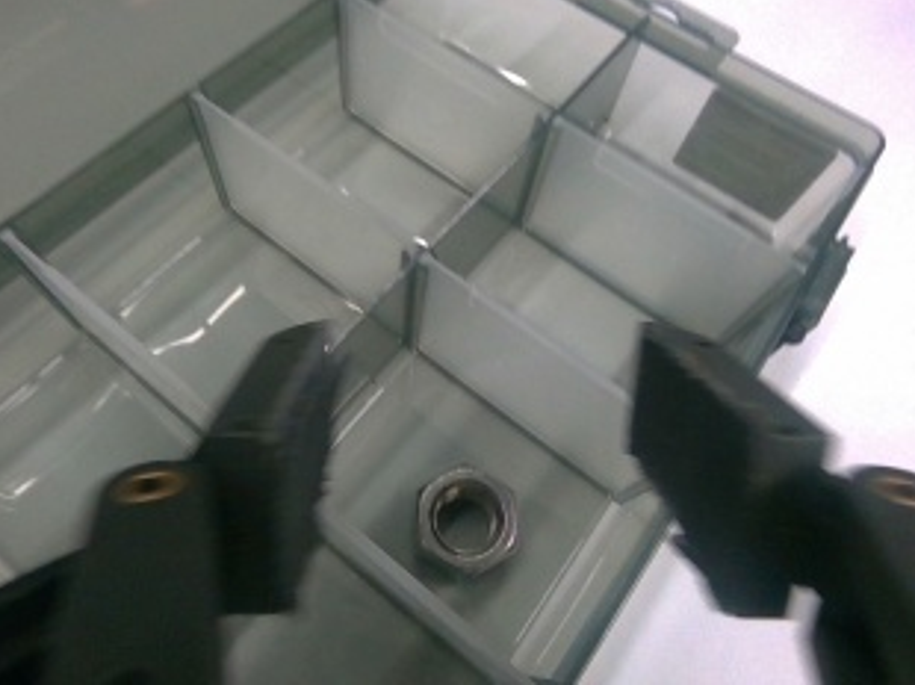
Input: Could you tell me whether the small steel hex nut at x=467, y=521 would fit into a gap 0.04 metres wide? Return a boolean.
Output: true
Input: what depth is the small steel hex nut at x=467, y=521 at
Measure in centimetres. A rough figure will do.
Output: 14 centimetres
